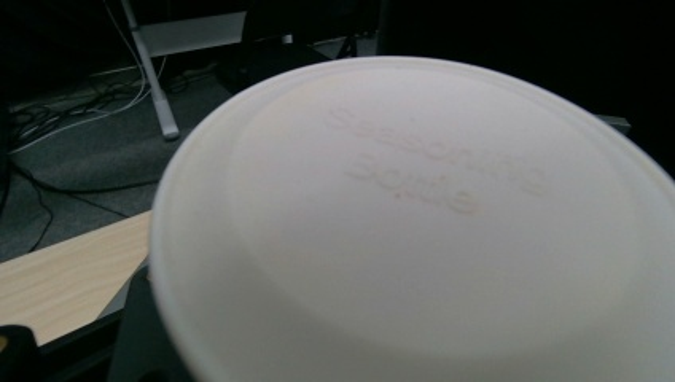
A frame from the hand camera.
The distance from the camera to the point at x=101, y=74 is 89 in.
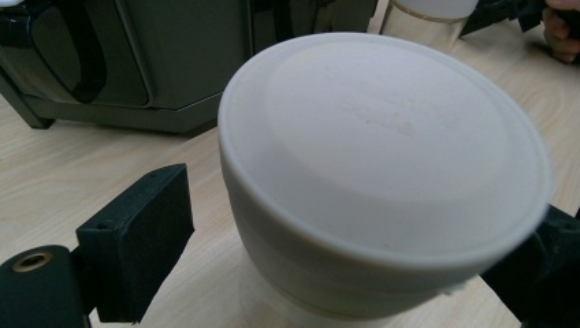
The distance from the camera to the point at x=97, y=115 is 8 in.
